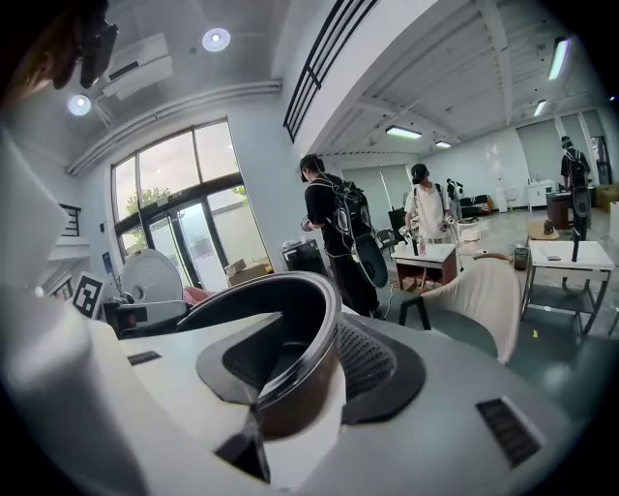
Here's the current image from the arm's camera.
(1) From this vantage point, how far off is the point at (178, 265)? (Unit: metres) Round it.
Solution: Close to 2.56 m.
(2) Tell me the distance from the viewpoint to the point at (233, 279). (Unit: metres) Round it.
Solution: 1.79 m from the camera.
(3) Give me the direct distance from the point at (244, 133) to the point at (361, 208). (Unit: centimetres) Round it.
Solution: Best guess: 341 cm.
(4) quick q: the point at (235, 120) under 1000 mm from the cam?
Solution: no
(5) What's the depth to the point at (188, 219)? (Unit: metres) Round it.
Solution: Approximately 2.65 m.
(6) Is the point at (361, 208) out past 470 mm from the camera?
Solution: yes
